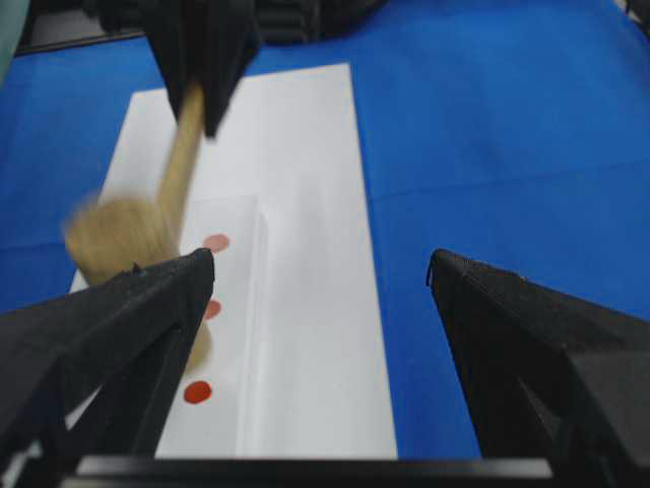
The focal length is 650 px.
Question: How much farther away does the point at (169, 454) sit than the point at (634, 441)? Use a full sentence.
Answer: Along the viewing axis, the point at (169, 454) lies beyond the point at (634, 441) by 25.4 cm.

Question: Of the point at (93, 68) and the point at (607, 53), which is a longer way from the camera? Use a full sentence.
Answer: Of the point at (93, 68) and the point at (607, 53), the one farther from the camera is the point at (93, 68).

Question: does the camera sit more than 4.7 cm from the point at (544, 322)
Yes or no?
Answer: yes

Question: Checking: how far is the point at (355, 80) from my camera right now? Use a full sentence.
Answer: Along the camera's viewing axis, the point at (355, 80) is 61.9 cm out.

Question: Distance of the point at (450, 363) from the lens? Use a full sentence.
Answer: From the lens, the point at (450, 363) is about 38.5 cm away.

